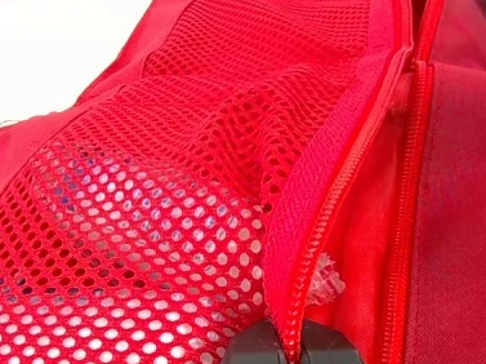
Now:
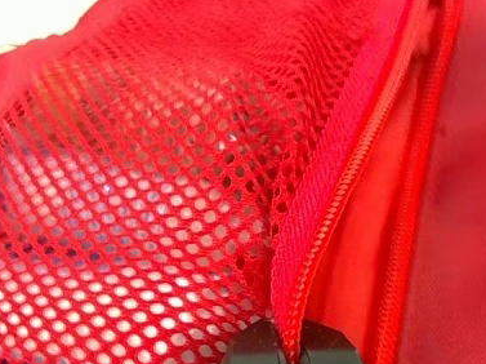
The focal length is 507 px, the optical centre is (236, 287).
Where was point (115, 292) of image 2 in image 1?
moved
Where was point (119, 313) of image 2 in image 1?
moved
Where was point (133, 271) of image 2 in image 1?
moved
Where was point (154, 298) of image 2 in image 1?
moved
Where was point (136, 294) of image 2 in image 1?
moved
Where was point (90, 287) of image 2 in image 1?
moved
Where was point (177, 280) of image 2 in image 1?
moved
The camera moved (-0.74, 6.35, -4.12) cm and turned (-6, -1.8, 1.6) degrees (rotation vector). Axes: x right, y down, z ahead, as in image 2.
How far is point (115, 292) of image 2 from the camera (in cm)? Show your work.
Same point in image 1: it moved, so can't triangulate
Depth by eye ~ 10.2 cm
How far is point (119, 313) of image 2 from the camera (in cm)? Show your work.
Same point in image 1: it moved, so can't triangulate
Depth by eye ~ 10.0 cm
